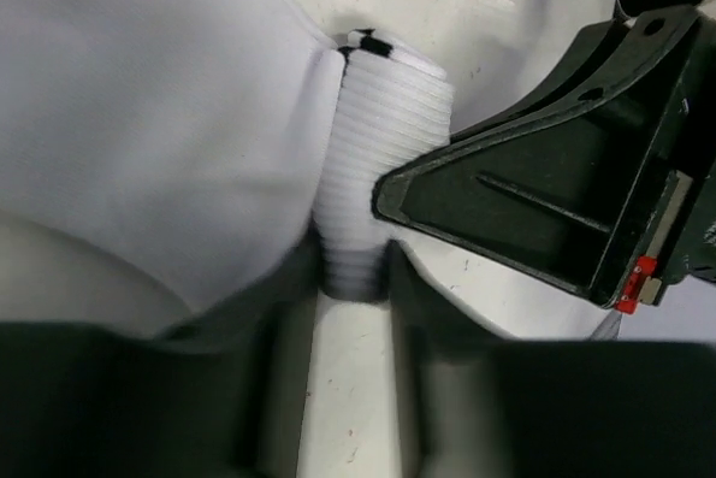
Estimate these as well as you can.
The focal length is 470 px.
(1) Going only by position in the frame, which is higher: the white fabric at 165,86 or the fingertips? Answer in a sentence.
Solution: In the frame, the white fabric at 165,86 appears higher than the fingertips.
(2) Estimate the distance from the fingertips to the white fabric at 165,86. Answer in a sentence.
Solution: The distance from the fingertips to the white fabric at 165,86 is 2.8 inches.
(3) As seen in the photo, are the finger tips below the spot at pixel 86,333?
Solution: No.
